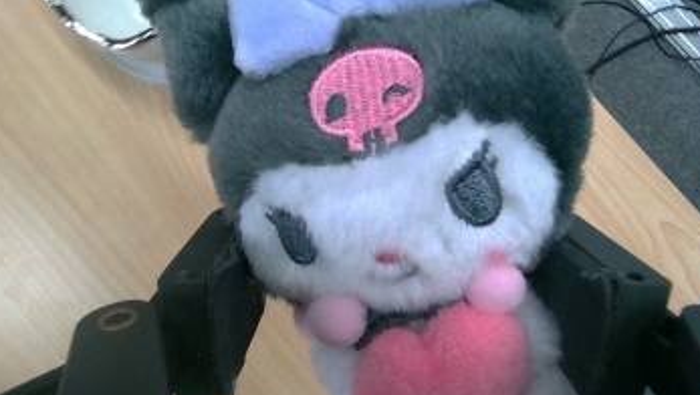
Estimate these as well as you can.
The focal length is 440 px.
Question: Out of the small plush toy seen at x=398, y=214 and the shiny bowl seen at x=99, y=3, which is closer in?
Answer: The small plush toy

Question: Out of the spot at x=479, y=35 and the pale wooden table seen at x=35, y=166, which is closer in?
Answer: The spot at x=479, y=35

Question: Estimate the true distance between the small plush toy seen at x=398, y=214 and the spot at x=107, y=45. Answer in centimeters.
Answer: About 31.8 centimeters

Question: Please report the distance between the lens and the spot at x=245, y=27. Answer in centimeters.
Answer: About 6.7 centimeters

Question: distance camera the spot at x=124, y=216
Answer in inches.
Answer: About 12.9 inches

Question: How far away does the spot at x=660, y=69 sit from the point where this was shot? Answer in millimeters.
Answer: About 1000 millimeters

